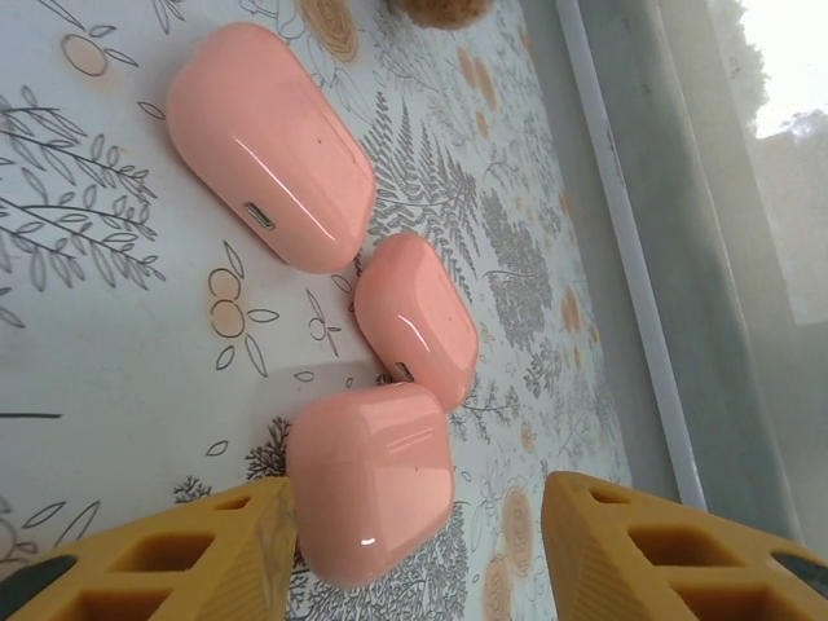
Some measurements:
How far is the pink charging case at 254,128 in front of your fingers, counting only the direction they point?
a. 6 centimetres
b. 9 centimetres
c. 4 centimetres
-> c.
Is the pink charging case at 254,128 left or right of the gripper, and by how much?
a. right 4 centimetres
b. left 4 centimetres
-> b.
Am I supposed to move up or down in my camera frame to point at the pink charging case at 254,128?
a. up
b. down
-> a.
